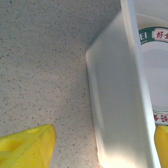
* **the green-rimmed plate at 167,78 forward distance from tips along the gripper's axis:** 16.7 cm
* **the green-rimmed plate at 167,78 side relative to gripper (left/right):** right
